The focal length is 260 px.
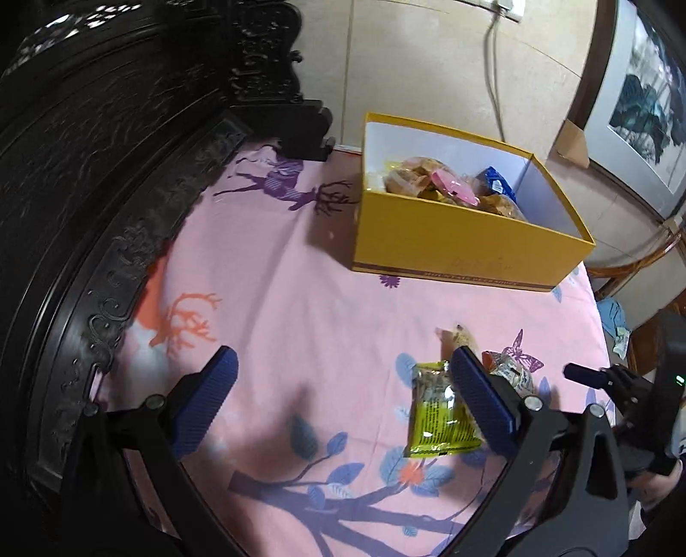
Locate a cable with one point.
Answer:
(493, 64)

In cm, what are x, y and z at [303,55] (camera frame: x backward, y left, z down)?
(-36.4, 7.2, -40.5)

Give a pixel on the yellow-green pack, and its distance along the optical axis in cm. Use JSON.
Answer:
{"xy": [437, 411], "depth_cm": 21.6}

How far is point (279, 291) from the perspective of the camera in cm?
30.1

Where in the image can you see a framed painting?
(643, 107)

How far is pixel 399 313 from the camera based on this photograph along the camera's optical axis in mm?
295

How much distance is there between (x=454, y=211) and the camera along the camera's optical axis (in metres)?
0.23

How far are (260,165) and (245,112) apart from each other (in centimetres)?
10.9

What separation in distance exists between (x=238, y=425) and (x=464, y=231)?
0.29 metres

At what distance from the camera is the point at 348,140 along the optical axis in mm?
512

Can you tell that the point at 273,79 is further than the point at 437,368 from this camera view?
Yes

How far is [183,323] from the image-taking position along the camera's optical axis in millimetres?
245

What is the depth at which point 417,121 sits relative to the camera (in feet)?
1.18

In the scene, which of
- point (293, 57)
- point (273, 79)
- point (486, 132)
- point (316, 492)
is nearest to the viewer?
point (316, 492)

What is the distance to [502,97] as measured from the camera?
0.36m

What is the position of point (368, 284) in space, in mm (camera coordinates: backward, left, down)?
(-315, -31, 14)

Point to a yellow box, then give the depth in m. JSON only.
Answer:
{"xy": [450, 240], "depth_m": 0.260}

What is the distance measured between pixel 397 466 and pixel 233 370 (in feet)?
0.65

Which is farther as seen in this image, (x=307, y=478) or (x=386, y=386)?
(x=386, y=386)

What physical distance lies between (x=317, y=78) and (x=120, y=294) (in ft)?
1.57

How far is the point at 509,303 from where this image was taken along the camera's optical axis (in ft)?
1.01
